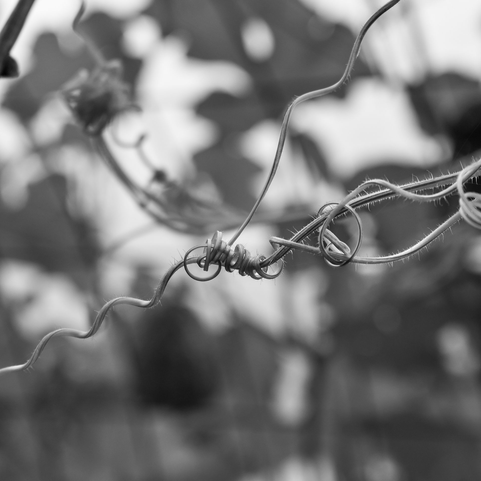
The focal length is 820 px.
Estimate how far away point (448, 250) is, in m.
0.39
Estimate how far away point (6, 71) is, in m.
0.20
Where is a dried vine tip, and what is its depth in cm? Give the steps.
Position in the image: (97, 96)
Opposite edges: (81, 125), (119, 61)
Size in pixels = √((119 − 81)² + (125 − 61)²) = 74 px
Actual size ≈ 2.4 cm
Depth = focal length × actual size ÷ size in pixels = 820 × 2.4 ÷ 74 = 26.6 cm
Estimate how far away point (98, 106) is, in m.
0.26
